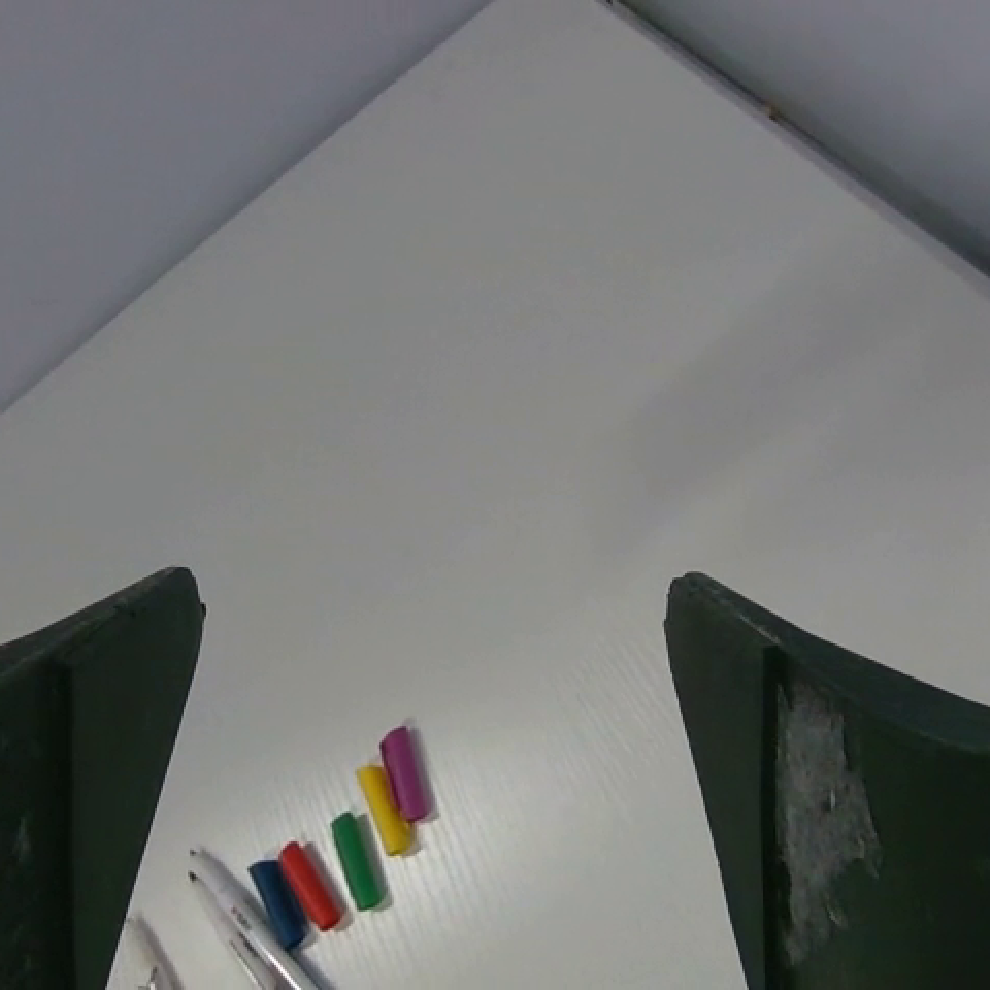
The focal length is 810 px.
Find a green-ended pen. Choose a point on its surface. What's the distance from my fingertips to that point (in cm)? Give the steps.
Where the fingertips would meet: pixel (446, 581), depth ≈ 14.9 cm
Green-ended pen: pixel (349, 840), depth ≈ 37.3 cm
Ahead = object depth - fingertip depth = 37.3 - 14.9 = 22.4 cm
Right of the fingertips ≈ -4.9 cm
Down from the fingertips ≈ 14.5 cm
Total distance = sqrt(ahead^2 + right^2 + down^2) = sqrt(22.4^2 + (-4.9)^2 + 14.5^2) = 27.1 cm
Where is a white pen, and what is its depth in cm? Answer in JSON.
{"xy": [234, 916], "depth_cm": 38.4}
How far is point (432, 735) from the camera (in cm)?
38.3
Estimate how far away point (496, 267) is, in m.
0.48
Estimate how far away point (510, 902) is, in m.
0.34
